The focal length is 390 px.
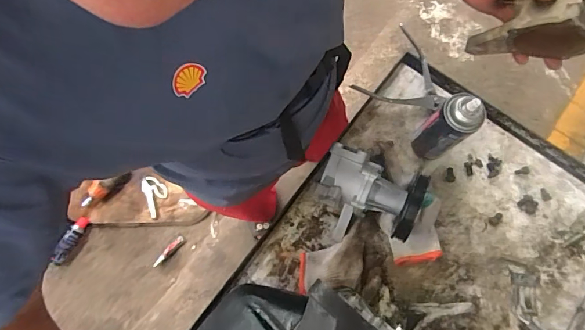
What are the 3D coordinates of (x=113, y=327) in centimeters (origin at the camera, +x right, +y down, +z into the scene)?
(-61.6, 55.8, 135.5)

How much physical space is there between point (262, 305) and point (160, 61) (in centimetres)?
34.0

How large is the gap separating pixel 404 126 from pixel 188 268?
1062mm

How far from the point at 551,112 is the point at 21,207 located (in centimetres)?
182.7

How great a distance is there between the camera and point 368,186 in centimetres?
56.4

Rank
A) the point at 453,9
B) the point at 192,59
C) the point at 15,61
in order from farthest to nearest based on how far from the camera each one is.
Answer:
the point at 453,9
the point at 192,59
the point at 15,61

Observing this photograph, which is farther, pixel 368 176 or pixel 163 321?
pixel 163 321

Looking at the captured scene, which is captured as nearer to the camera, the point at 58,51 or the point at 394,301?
the point at 58,51

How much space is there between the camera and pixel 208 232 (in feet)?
4.86

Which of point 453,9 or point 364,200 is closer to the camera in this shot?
point 364,200

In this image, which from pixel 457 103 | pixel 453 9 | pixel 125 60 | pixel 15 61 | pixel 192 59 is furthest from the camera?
pixel 453 9

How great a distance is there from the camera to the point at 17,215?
10.39 inches

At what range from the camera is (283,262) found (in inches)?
24.53

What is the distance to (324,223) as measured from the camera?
2.096 feet

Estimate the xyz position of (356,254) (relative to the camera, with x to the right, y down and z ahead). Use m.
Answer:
(0.096, 0.134, 0.592)

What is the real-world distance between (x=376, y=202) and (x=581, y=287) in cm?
35.4

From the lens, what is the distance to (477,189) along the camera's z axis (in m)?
0.66

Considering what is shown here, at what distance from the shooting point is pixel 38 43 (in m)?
0.21

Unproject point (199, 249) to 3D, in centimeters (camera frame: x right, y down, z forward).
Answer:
(-34.8, 31.5, 147.0)

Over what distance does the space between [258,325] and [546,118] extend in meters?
1.57

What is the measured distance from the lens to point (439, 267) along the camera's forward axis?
2.061 ft

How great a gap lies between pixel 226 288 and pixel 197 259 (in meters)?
0.91

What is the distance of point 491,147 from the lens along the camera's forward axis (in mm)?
679
